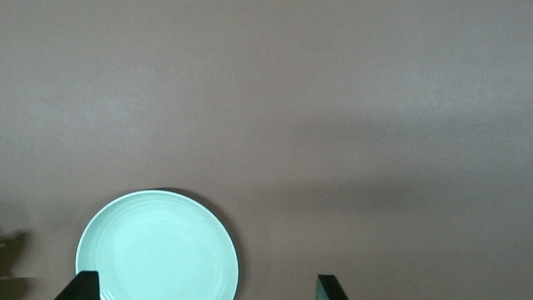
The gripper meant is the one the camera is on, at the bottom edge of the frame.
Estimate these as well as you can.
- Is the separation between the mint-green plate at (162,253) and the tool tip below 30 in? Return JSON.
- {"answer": true}
